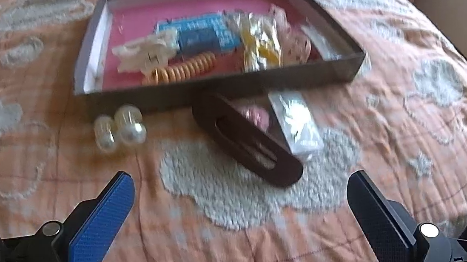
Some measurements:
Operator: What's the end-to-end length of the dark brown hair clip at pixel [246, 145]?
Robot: I'd say 10.9 centimetres.
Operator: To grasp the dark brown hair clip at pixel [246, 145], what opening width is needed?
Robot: Around 3.2 centimetres, I'd say.
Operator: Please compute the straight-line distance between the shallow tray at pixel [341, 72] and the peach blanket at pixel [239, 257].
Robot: 21.4 centimetres
